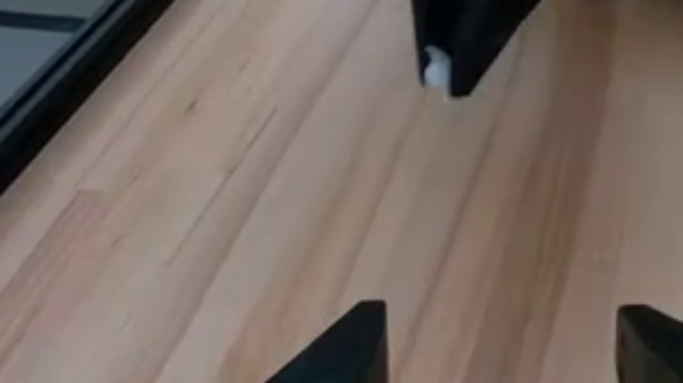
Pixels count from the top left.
### From the point at <651, 254>, how far is the point at <252, 134>? (in centimetres) Roughly is fine. Leave out the unit.
20

### Between the point at <252, 134> and the point at <301, 24>, what's closest to the camera?
point at <252, 134>

### Estimate how far from the lens the point at <541, 211> is. (in centimetres) Roughly is fine. Leave out the unit.
31

### Estimate how far from the lens the point at <333, 19> is. (in centimetres) Roughly is fine. Leave out the unit.
44

### Which of these is closer to the viewer: the point at <208, 28> or the point at <651, 254>?
point at <651, 254>

### From the camera, how far is the point at <185, 294>? (in centimetres) Roughly is fine. Leave out the unit.
32

### The point at <333, 19> to the point at <208, 28>, how far? (in centimetres) Roughly is fine. Leave out the unit.
8

